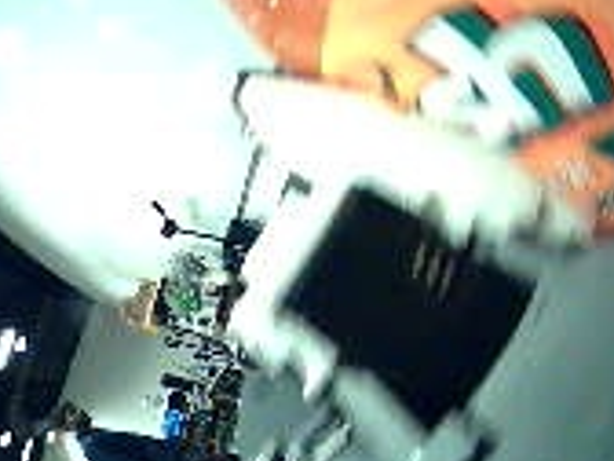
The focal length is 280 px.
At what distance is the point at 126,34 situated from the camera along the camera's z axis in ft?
1.86

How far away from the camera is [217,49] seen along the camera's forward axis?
0.64 meters

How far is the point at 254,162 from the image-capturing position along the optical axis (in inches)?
40.07

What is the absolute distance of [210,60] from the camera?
66.8cm

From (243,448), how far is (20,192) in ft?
7.70

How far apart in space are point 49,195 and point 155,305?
1386 millimetres

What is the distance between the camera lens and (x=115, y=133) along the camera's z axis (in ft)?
2.99

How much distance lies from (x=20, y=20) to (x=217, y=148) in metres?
0.88

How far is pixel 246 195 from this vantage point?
119.5cm

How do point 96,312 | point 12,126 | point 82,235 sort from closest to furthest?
point 12,126 → point 82,235 → point 96,312

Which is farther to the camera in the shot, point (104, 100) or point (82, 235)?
point (82, 235)

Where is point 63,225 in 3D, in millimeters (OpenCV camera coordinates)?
(-2011, -20, 1751)

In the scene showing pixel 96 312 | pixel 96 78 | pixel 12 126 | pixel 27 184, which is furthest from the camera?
pixel 96 312

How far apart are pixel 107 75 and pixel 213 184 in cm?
62.3

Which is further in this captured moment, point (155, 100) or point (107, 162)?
point (107, 162)

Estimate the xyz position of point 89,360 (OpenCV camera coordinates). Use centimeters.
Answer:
(-456.1, 308.1, 460.1)

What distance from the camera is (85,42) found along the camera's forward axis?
559 millimetres

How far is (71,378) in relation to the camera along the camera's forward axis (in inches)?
168.88

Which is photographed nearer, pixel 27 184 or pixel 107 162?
pixel 107 162

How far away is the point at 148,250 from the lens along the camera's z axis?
1.89 metres

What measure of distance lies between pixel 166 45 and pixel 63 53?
40.7 cm

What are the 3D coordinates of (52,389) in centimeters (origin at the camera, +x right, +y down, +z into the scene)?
(-505.8, 368.1, 380.9)

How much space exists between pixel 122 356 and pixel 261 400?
617.4cm
